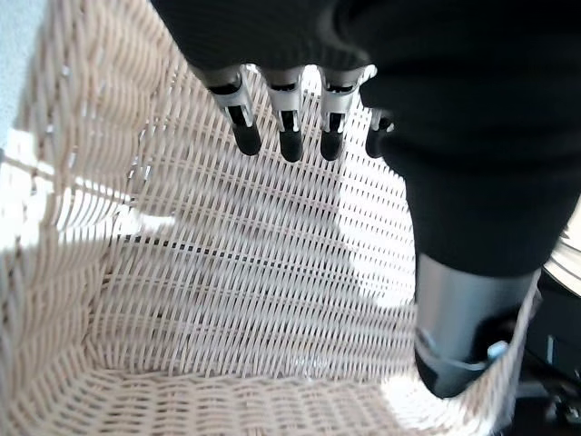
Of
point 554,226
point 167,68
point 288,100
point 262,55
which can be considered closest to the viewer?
point 554,226

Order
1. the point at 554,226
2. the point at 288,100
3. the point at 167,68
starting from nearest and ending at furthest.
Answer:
the point at 554,226, the point at 288,100, the point at 167,68

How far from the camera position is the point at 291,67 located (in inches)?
3.08

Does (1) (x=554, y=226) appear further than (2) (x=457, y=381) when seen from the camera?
No

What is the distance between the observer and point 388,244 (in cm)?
24.2

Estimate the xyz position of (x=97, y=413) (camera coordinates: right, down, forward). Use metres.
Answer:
(-0.102, 0.092, 0.146)

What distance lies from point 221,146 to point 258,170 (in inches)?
1.10

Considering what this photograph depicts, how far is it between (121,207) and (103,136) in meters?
0.05

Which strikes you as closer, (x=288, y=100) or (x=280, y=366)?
(x=288, y=100)

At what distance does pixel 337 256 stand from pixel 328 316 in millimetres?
49

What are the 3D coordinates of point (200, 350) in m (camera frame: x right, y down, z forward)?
(-0.065, 0.078, 0.193)

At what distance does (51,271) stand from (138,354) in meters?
0.08

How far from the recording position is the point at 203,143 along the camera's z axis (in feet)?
0.59

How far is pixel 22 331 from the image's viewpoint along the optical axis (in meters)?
0.11

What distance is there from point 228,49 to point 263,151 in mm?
122

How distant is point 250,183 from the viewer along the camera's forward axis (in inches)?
7.63

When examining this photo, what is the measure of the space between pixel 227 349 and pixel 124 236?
0.329 ft

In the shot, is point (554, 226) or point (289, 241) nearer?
point (554, 226)

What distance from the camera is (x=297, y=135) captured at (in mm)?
149

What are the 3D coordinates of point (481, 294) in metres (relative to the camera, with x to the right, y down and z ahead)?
(0.040, 0.013, 0.062)

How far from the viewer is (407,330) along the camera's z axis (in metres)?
0.26

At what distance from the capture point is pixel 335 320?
0.755 feet

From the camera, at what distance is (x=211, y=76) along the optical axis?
0.10 metres
